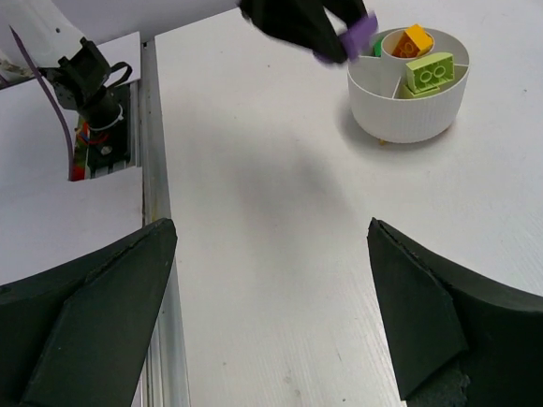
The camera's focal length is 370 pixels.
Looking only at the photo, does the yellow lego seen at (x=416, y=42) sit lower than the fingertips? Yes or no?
no

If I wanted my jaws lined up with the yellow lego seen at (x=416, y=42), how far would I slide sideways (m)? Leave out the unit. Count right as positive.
0.150

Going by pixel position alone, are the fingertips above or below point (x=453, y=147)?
below

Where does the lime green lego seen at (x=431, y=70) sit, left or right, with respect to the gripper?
right

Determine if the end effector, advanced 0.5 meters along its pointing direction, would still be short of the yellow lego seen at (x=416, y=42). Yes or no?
no

